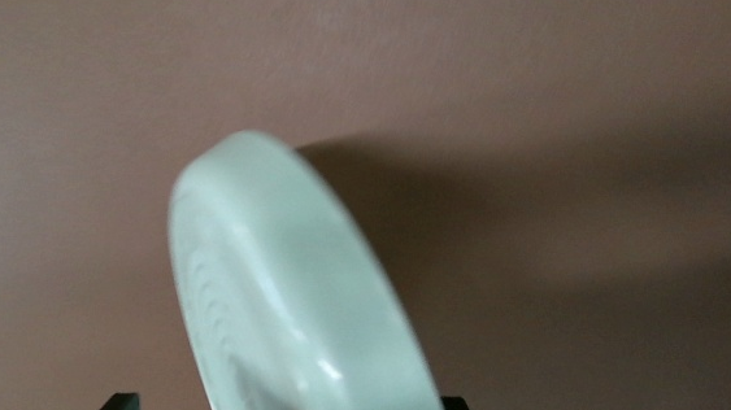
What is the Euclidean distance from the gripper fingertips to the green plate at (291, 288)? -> Approximately 0.073m.
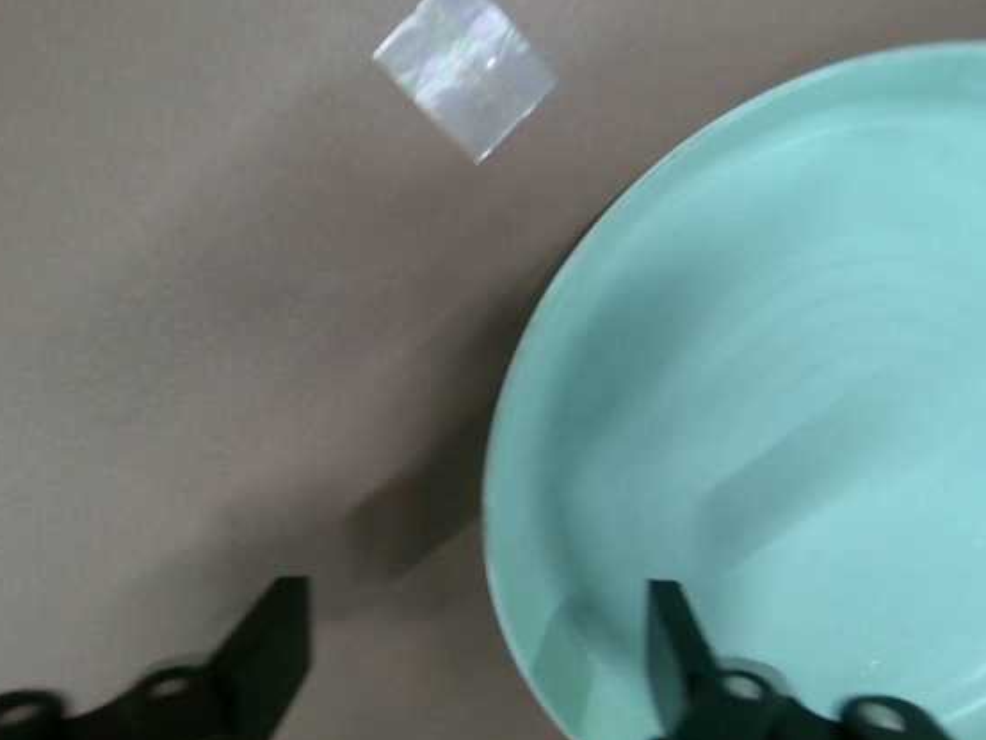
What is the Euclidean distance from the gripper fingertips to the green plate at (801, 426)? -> Approximately 0.088m.
